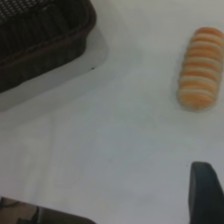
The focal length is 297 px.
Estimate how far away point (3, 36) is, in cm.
53.0
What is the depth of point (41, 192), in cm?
43.9
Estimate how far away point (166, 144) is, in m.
0.452
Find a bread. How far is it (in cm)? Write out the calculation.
Pixel: (202, 67)
Edges: (181, 65), (222, 72)
Size in pixels = sqrt((222 - 181)^2 + (72 - 65)^2) = 42 px
True size ≈ 6.4 cm
Depth = focal length * true size / size in pixels = 297 * 6.4 / 42 = 45.3 cm
